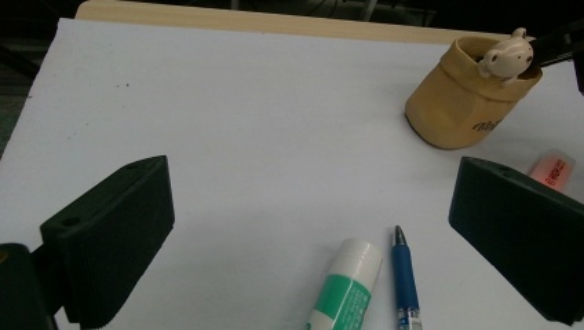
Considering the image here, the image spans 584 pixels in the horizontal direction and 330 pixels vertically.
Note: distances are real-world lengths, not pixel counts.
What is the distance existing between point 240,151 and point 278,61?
0.138 metres

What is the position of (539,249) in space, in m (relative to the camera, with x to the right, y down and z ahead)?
(0.059, 0.020, 0.071)

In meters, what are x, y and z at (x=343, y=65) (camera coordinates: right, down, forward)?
(0.059, -0.114, 0.339)

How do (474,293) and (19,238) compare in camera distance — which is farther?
(474,293)

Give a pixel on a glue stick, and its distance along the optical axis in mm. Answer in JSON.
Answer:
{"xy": [345, 289], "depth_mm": 153}

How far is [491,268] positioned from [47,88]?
0.352 metres

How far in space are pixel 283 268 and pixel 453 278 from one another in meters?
0.114

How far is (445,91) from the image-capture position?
0.251 m

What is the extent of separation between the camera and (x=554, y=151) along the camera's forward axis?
293mm

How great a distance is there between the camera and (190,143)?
0.222m

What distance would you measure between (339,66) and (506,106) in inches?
6.49

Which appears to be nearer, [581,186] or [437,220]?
[437,220]

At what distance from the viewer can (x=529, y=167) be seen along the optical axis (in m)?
0.288

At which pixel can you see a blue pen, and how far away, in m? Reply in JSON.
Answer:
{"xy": [405, 282], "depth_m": 0.177}

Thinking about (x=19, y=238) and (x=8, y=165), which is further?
(x=8, y=165)

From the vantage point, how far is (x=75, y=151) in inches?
7.77

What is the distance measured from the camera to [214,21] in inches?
14.87

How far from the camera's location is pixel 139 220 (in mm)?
73

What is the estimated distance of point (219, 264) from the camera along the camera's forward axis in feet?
0.559
